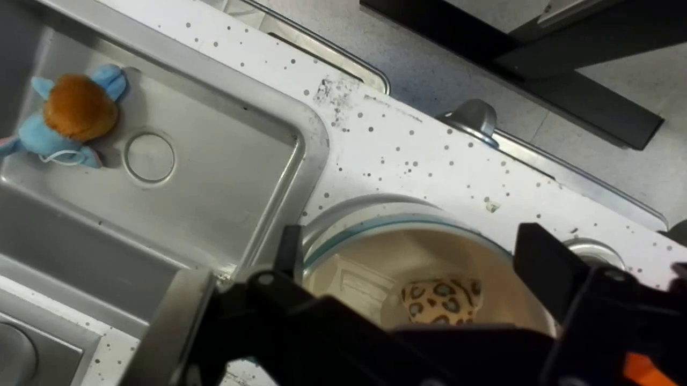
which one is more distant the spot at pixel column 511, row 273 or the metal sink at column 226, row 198 The metal sink at column 226, row 198.
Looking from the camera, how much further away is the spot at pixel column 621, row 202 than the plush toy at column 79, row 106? 7.7 cm.
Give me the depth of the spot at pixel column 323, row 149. 22.7 cm.
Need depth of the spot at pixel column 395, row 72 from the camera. 72.7 cm.
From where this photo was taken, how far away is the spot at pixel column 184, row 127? 28.9 cm.
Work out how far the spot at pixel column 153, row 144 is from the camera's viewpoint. 29.0 cm.
